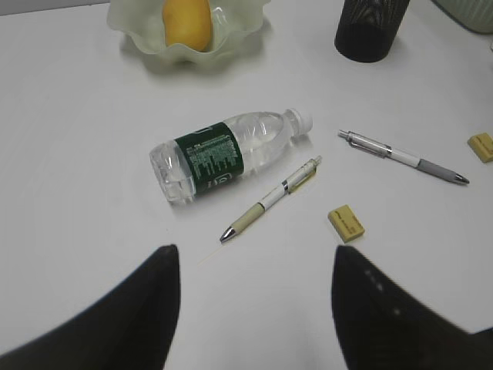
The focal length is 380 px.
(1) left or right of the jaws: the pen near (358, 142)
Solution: Right.
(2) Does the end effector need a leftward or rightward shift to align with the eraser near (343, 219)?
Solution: Right.
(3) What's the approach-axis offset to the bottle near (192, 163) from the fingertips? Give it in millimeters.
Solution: About 236 millimeters.
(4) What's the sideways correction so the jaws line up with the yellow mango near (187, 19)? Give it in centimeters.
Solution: Left 8.1 centimeters.
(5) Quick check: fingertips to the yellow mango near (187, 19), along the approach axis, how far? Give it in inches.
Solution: About 16.8 inches.
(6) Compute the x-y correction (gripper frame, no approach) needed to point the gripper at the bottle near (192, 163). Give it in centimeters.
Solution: Left 5.5 centimeters; down 4.6 centimeters.
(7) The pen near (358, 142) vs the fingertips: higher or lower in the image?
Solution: Higher.
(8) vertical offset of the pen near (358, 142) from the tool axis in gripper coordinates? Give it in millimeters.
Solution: Down 50 millimeters.
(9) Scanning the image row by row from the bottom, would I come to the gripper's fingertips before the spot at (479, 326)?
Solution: No.
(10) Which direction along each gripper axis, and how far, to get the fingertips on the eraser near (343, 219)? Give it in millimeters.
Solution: Right 91 millimeters; down 104 millimeters; forward 234 millimeters.
